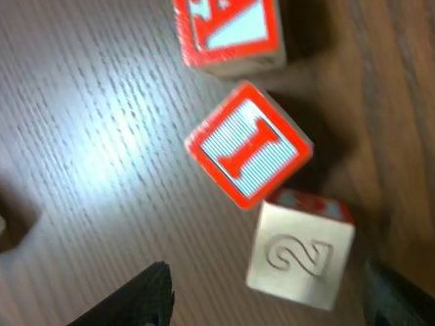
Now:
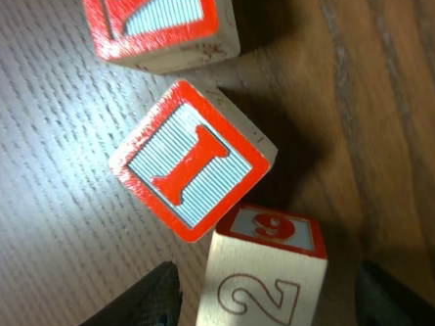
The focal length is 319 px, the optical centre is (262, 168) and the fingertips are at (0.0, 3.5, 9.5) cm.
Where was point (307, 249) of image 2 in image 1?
[337, 217]
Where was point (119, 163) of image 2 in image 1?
[192, 144]
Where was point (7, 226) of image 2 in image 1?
[83, 198]
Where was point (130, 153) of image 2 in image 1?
[202, 136]
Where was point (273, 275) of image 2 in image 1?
[310, 237]
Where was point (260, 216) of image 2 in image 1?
[298, 196]
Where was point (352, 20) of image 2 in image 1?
[378, 39]
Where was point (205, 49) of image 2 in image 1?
[261, 60]
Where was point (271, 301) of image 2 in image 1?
[308, 258]
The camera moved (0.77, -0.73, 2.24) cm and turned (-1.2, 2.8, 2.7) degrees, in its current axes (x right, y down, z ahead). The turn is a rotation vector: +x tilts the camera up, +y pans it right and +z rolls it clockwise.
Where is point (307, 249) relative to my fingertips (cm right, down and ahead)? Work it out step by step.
In image 1: (337, 217)
Lens distortion: small
With the camera's turn undone = (337, 217) rotated by (1.2, -2.8, -2.7) degrees = (323, 207)
Shift in y = 207 − 249 = -42 px
Pixels from centre = 207 − 168 = 39 px
Depth = (focal length × move down − pixels from centre × move ahead) / shift = (319 × (-0.73) − 39 × 2.24) / (-42) = (-232.87 − 87.36) / (-42) = -320.23 / (-42) = 7.6 cm
Right of the camera = (x − centre x) × depth / focal length = (307 − 262) × 7.6 / 319 = 1.1 cm
Down from the camera = (y − centre y) × depth / focal length = (249 − 168) × 7.6 / 319 = 1.9 cm
From the fingertips = (right, down, depth) − fingertips = (1.1, 1.9, 7.6) − (0.0, 3.5, 9.5) = (1.1, -1.6, -1.9) cm
Would closing now pinch that exact spot? no
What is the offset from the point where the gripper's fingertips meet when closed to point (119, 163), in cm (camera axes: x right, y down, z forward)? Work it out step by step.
In image 1: (192, 144)
Lens distortion: small
With the camera's turn undone = (192, 144) rotated by (1.2, -2.8, -2.7) degrees = (174, 141)
Shift in x = 174 − 119 = 55 px
Pixels from centre = 174 − 262 = -88 px
Depth = (focal length × move right − pixels from centre × move ahead) / shift = (319 × 0.77 − (-88) × 2.24) / 55 = (245.63 − (-197.12)) / 55 = 442.75 / 55 = 8.1 cm
Right of the camera = (x − centre x) × depth / focal length = (119 − 262) × 8.1 / 319 = -3.6 cm
Down from the camera = (y − centre y) × depth / focal length = (163 − 168) × 8.1 / 319 = -0.1 cm
From the fingertips = (right, down, depth) − fingertips = (-3.6, -0.1, 8.1) − (0.0, 3.5, 9.5) = (-3.6, -3.6, -1.4) cm
Would closing now pinch that exact spot? no
